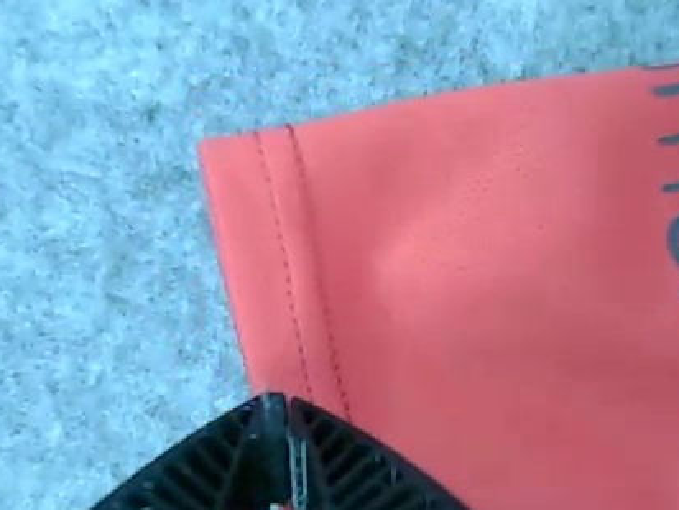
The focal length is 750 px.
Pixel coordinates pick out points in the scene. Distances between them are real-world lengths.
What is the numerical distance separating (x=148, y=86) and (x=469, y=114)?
6.5 cm

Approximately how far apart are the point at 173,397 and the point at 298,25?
80 mm

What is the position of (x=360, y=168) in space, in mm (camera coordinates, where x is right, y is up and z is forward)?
(4, 16, 141)

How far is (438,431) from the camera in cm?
13.8

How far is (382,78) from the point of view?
0.157 m

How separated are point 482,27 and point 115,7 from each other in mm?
76

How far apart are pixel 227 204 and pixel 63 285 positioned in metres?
0.038

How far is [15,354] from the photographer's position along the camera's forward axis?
0.481ft

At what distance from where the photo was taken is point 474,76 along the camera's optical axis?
0.159m

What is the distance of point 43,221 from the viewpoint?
15.0 cm

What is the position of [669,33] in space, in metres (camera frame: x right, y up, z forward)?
(0.068, 0.046, 0.161)

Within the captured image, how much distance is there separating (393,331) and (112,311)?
0.185 feet

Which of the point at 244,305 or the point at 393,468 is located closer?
the point at 393,468

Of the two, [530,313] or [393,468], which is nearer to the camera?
[393,468]

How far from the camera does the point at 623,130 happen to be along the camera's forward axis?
14.3cm

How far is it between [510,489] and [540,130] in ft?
0.220

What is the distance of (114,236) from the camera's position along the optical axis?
14.9cm

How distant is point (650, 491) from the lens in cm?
13.8

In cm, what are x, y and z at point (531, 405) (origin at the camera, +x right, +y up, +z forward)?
(3.6, -2.8, 13.9)

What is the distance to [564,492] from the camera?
138 mm

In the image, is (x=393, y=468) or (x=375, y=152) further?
(x=375, y=152)
